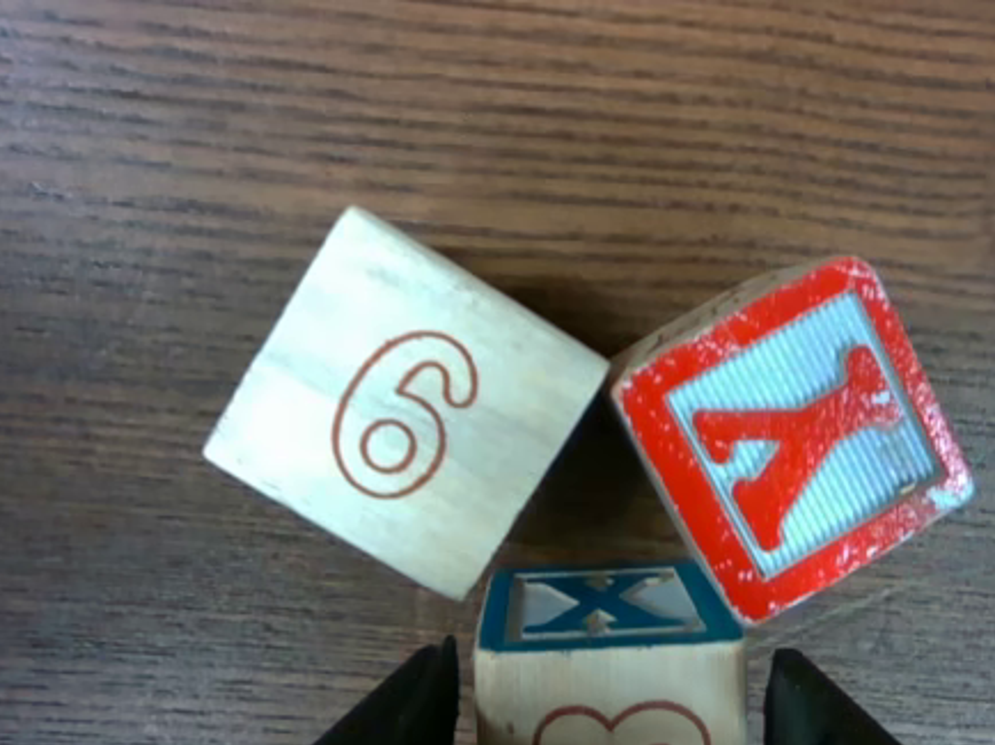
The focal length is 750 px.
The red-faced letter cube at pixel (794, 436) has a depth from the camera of 7.8 cm.
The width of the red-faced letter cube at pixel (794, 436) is 3.0 cm.
